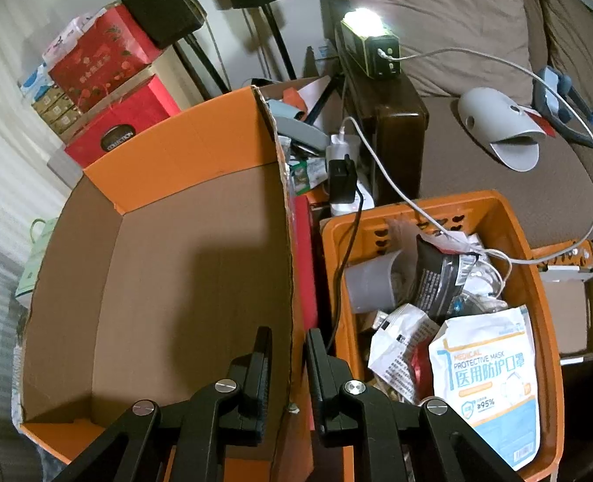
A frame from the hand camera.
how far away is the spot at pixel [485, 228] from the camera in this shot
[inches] Close to 12 inches.
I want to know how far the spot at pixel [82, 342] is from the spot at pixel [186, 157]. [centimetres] Straight line: 23 centimetres.
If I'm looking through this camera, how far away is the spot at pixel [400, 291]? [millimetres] 276 millimetres.
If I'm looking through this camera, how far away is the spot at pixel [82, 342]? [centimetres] Estimated at 20 centimetres.
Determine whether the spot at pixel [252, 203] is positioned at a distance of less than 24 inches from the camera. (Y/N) Y
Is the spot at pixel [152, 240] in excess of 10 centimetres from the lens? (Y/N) Y
